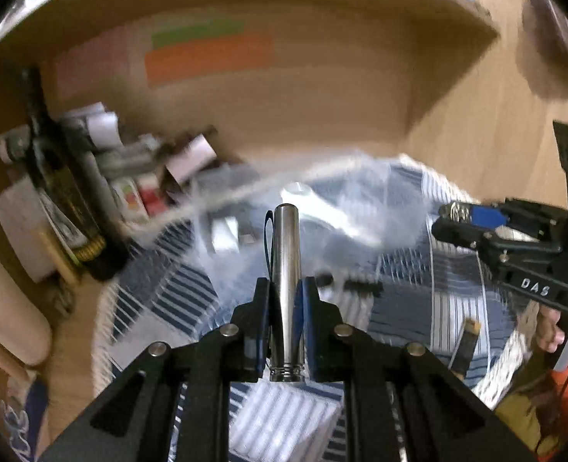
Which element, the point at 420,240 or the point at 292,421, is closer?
the point at 292,421

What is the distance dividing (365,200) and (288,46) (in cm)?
28.0

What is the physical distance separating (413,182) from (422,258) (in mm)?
192

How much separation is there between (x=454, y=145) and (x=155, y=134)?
0.53 m

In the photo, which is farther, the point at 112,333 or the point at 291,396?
the point at 112,333

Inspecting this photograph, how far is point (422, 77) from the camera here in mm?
350

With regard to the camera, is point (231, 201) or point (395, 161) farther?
point (395, 161)

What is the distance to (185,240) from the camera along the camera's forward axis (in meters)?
0.28

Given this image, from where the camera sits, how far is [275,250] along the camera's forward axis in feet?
0.42

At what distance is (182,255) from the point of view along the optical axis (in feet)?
0.88

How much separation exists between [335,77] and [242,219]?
0.29 metres

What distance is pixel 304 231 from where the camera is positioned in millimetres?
304

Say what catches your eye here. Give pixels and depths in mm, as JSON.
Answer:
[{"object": "shiny metal tube", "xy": [286, 285], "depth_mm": 114}]

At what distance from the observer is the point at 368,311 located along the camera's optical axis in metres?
0.21

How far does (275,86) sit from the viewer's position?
1.105 feet

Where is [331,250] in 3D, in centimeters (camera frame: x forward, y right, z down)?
(27.2, 5.5, 2.2)

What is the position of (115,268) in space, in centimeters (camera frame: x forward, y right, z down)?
(24.9, -21.9, 4.9)

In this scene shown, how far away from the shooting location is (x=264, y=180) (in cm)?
34.2
